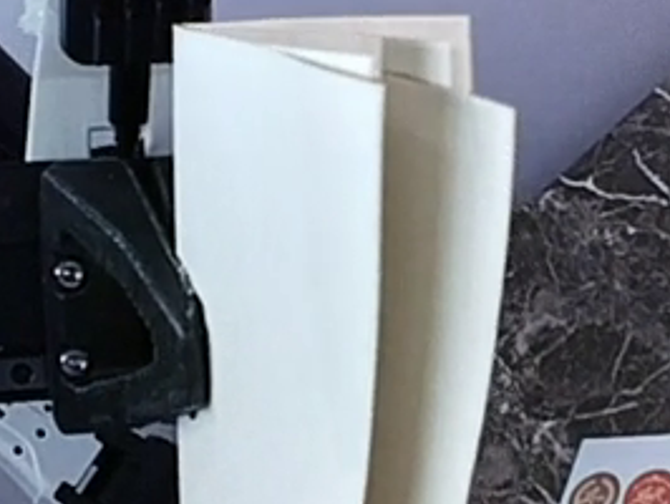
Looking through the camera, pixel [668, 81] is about 0.711 m away.
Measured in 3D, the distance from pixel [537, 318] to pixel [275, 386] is 0.517 m.
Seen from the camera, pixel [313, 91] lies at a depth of 0.085 m.
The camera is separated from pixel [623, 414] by 0.485 m.
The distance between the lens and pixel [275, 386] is 0.109 m.
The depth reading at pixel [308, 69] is 0.086 m.
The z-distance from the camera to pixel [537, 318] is 0.603 m.
